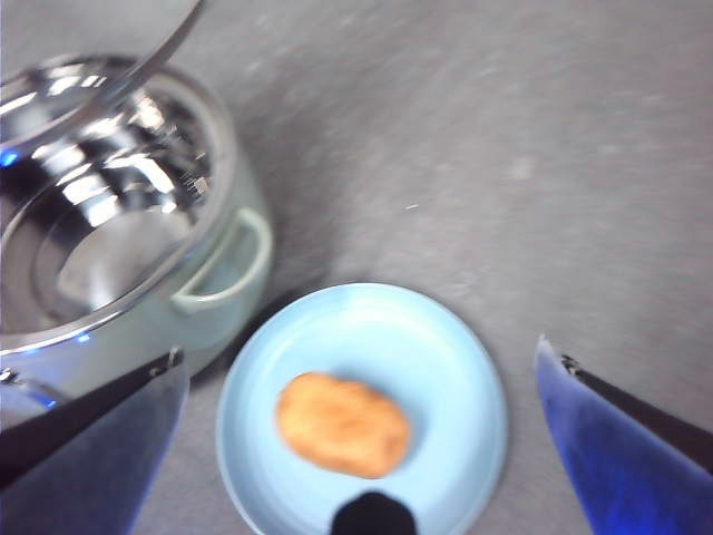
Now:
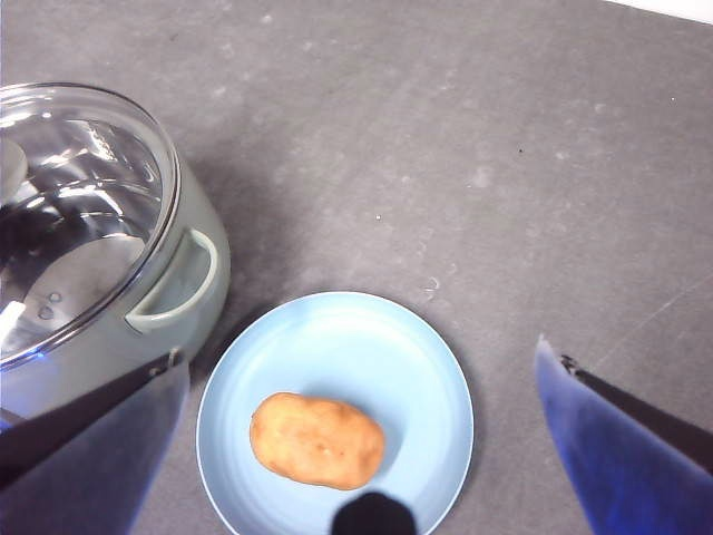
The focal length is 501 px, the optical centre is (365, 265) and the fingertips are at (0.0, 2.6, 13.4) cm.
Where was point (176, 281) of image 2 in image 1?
[222, 262]
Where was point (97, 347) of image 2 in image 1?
[141, 327]
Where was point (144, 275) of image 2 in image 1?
[192, 256]
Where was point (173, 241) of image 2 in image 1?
[223, 221]
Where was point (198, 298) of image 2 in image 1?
[248, 281]
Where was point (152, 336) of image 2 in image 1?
[197, 317]
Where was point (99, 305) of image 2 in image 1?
[147, 286]
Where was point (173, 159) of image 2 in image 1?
[228, 137]
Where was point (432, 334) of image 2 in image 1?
[463, 333]
